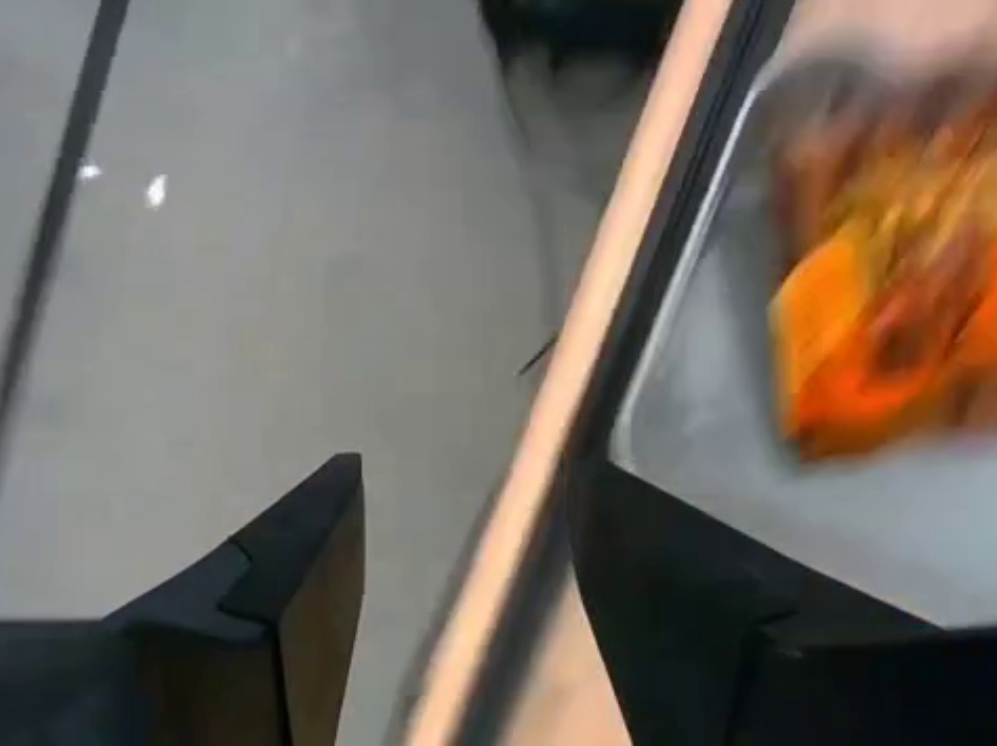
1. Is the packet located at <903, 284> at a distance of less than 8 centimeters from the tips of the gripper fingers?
no
